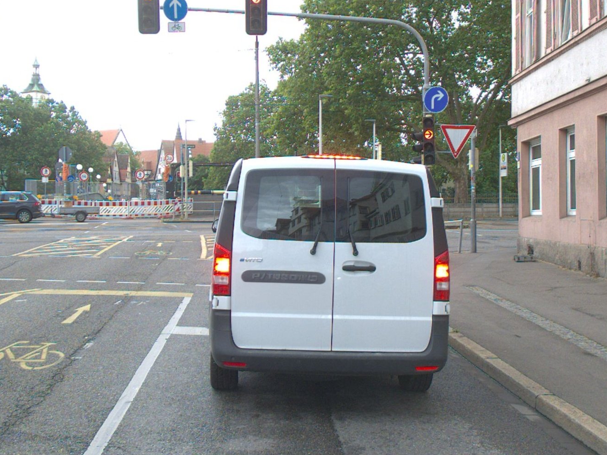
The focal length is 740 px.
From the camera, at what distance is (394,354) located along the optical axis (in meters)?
5.51

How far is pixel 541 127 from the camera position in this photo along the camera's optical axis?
693 inches

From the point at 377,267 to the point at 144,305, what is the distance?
6078mm

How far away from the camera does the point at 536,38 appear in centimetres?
1750

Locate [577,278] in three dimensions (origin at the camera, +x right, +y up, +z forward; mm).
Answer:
(5117, -903, 14004)

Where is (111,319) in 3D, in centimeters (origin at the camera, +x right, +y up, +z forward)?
(-246, -113, 956)

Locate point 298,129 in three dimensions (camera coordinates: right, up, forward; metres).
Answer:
(-0.33, 6.05, 48.21)

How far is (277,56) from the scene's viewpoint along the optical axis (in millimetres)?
44669

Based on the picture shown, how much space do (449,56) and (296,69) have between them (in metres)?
8.94

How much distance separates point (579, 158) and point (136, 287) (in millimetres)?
9149

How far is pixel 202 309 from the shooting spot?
1076 cm

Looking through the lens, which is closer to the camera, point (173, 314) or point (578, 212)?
point (173, 314)

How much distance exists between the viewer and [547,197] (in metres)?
17.3

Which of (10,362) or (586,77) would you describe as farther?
(586,77)

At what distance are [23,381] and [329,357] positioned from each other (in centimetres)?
281

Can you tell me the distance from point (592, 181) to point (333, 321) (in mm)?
10706

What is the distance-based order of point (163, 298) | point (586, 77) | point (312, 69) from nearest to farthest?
1. point (163, 298)
2. point (586, 77)
3. point (312, 69)

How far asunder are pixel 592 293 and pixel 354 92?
3057cm

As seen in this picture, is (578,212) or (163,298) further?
(578,212)

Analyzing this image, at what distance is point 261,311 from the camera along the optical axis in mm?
5430

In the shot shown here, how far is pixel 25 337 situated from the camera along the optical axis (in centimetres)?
826

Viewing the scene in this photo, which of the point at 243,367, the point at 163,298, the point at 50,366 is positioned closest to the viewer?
the point at 243,367

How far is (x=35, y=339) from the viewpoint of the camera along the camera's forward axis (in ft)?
26.7
